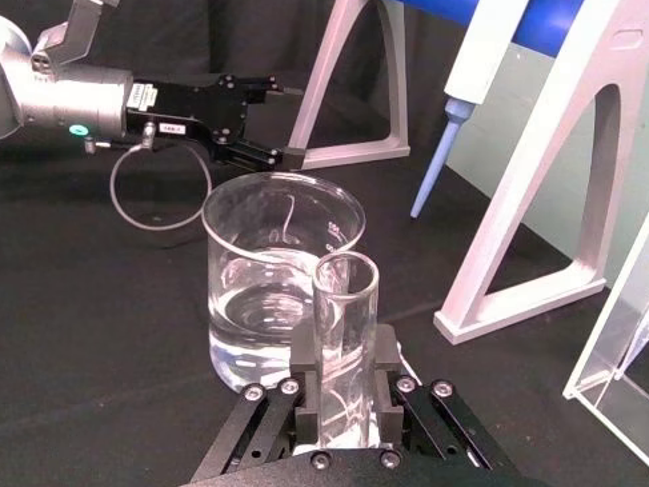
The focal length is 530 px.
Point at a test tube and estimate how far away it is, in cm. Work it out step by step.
Location: (347, 275)
Opposite edges: (316, 349), (373, 349)
Size in the image = 373 − 316 = 57 px
Actual size ≈ 1.5 cm
Depth = focal length × actual size ÷ size in the image = 530 × 1.5 ÷ 57 = 13.9 cm
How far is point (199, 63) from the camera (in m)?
0.885
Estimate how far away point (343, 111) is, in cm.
79.4
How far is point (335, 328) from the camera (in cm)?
13.0
